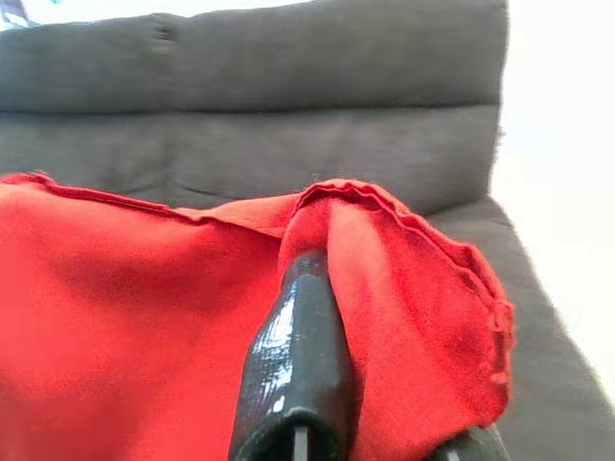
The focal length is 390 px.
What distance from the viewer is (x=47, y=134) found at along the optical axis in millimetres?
984

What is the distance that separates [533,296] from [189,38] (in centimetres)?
81.0

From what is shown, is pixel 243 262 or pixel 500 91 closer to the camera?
pixel 243 262

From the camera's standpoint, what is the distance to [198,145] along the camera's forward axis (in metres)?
0.892

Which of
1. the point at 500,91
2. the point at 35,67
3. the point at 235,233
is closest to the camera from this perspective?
the point at 235,233

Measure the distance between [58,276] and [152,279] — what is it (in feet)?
0.102

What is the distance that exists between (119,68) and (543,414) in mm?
987

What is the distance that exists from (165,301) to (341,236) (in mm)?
62

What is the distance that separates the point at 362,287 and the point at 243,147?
2.703 feet

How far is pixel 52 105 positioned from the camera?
96.7cm

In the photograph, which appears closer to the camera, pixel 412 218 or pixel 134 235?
pixel 412 218

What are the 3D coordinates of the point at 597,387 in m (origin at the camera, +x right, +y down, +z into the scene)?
(0.297, 0.166, 0.398)

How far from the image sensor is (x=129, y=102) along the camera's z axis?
3.025 ft

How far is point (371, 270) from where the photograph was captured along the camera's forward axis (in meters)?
0.066

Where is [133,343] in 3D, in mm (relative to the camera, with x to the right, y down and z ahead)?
(-50, 34, 112)

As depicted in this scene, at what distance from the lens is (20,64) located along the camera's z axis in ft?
3.089

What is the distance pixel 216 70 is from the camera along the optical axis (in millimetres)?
826

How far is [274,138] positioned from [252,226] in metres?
0.757

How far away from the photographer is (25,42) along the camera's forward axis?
0.932 meters

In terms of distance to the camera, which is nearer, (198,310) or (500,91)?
(198,310)

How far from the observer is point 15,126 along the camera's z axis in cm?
101.0

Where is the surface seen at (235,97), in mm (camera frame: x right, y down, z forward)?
(-153, -276, 842)

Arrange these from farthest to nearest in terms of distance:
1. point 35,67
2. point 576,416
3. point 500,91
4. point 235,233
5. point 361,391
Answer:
point 35,67
point 500,91
point 576,416
point 235,233
point 361,391
